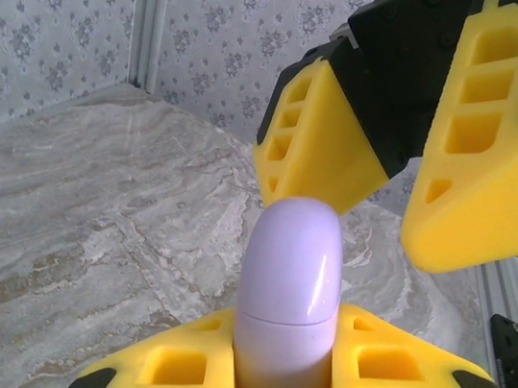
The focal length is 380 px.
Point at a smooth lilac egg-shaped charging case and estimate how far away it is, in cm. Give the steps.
Pixel: (289, 279)
Edge pixels: (237, 302), (337, 312)
Apparent size = √((337 - 237)² + (312 - 302)²) = 100 px
Physical size ≈ 1.9 cm
Distance = focal length × physical size / apparent size = 380 × 1.9 / 100 = 7.2 cm
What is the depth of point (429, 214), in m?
0.08
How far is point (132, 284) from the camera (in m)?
0.39
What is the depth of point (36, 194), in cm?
44.4
